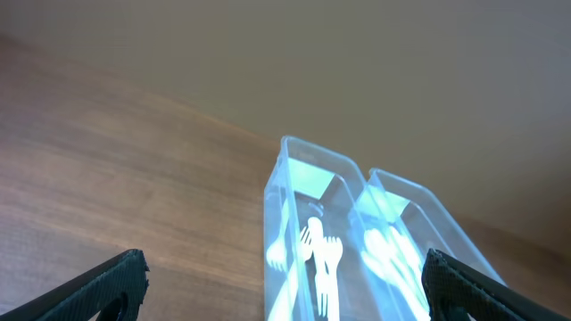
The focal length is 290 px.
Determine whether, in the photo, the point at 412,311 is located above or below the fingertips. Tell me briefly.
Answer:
In the photo, the point at 412,311 is below the fingertips.
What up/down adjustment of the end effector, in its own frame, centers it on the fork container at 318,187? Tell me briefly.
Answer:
It's 19 cm down.
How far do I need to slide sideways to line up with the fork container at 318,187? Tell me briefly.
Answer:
About 5 cm to the right, I think.
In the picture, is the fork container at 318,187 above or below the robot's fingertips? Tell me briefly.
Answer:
The fork container at 318,187 appears above the robot's fingertips in the picture.
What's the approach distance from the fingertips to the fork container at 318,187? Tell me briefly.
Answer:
35 cm forward.
